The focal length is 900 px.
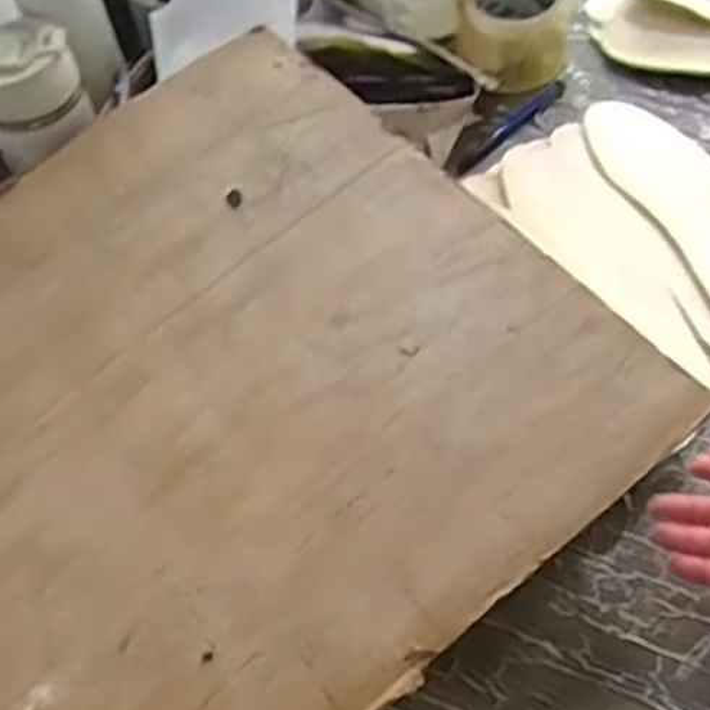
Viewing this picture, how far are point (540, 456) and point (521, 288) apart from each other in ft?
0.39

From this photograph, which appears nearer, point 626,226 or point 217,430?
point 217,430

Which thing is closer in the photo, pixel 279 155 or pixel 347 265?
pixel 347 265

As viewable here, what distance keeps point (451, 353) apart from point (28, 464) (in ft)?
0.91

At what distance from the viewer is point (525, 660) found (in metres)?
0.56

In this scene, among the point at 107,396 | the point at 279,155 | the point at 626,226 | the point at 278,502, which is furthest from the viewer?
the point at 626,226

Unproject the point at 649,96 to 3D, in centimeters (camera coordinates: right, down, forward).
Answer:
(27.0, -23.4, 85.0)

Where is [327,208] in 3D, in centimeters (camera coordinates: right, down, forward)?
(-1.9, -9.9, 64.1)

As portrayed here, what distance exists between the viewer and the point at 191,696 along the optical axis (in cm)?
49.0

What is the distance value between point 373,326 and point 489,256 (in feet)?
0.29

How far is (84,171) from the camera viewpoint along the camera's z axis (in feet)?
2.33

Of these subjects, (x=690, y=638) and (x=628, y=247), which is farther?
(x=628, y=247)

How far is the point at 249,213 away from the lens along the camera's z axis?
655mm

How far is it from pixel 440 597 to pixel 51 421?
0.28 m

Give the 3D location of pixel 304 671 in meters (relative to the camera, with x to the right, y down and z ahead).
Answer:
(-0.028, 0.175, 0.484)

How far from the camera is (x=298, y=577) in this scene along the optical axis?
1.669ft

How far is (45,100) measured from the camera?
2.371 ft

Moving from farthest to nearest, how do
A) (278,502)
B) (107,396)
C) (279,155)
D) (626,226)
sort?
1. (626,226)
2. (279,155)
3. (107,396)
4. (278,502)

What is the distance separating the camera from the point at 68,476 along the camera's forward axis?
568 millimetres

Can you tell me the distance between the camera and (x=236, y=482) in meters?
0.54

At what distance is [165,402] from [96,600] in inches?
5.13

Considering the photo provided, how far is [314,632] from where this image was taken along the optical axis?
1.615 feet

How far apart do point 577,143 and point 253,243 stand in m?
0.33
